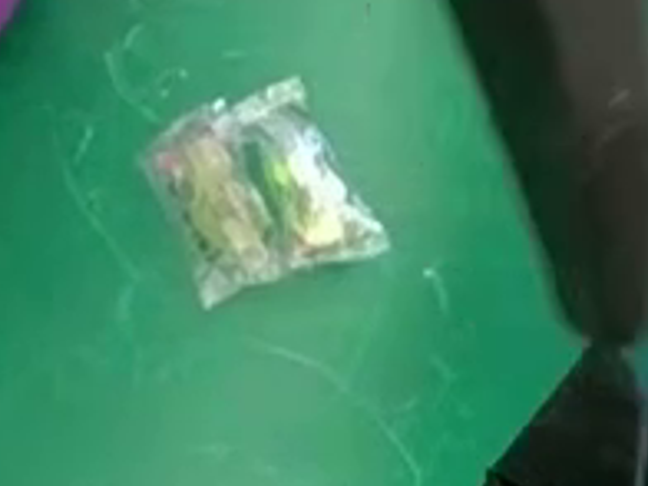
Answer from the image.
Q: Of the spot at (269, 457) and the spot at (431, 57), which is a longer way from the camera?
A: Ranking the spot at (269, 457) and the spot at (431, 57) by depth, the farther comes out as the spot at (431, 57).
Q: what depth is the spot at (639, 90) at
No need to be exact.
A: The range from the camera to the spot at (639, 90) is 4 inches.
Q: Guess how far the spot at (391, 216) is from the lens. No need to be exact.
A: In this image, the depth of the spot at (391, 216) is roughly 16 inches.
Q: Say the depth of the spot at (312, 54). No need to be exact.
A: Looking through the camera, the spot at (312, 54) is about 17 inches away.
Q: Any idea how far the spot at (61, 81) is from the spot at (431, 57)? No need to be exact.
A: The 3D distance between the spot at (61, 81) and the spot at (431, 57) comes to 5 inches.
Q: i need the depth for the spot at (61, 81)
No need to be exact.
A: The spot at (61, 81) appears at a camera distance of 17 inches.
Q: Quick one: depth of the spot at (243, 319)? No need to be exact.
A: The distance from the camera to the spot at (243, 319) is 15 inches.
